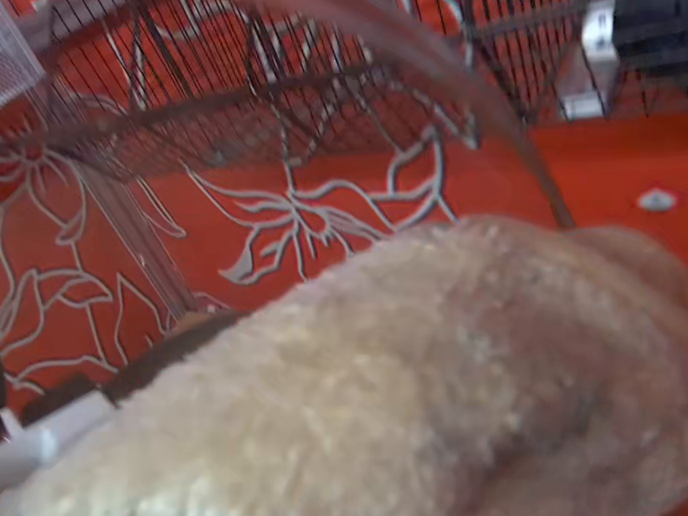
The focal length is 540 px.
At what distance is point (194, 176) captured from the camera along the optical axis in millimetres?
648

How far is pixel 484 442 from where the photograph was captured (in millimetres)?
77

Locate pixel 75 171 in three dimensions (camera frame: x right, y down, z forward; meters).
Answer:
(-0.367, -0.109, 0.710)

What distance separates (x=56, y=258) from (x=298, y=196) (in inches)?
14.14

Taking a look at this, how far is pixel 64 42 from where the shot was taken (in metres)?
0.587

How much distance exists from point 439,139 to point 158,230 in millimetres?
476

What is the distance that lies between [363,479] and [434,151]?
409 millimetres

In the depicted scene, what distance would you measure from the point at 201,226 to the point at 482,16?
0.444 m

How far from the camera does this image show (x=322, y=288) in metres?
0.096

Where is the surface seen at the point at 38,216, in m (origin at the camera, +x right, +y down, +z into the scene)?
(-0.398, -0.050, 0.668)

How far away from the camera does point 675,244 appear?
0.400 m

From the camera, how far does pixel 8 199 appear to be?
0.640m

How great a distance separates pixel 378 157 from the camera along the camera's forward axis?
0.493 m

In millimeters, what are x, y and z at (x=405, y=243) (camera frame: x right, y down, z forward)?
(11, -2, 104)

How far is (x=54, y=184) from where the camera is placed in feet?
2.250

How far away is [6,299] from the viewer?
63.4 centimetres
